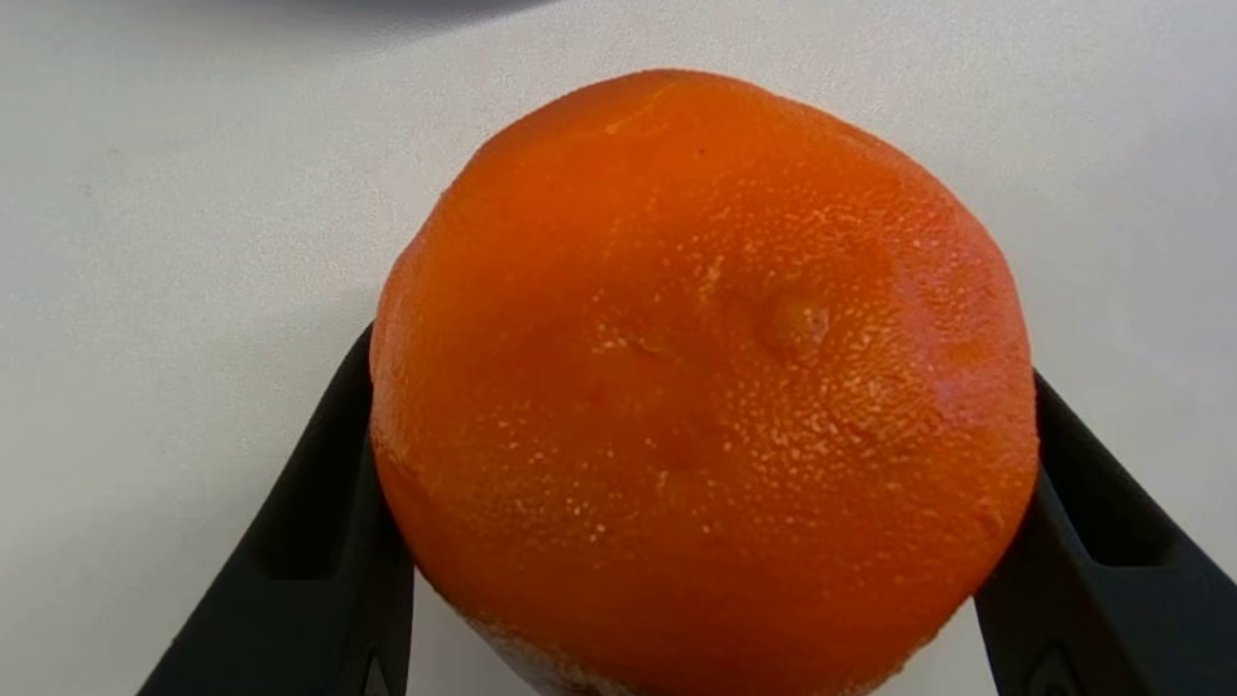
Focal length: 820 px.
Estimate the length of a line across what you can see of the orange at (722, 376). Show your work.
True size ≈ 5.9 cm
Edge pixels: (474, 625), (927, 172)
Size in pixels = √((927 − 474)² + (625 − 172)²) = 641 px
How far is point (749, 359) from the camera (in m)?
0.07
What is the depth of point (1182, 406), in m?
0.16
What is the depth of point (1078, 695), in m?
0.08
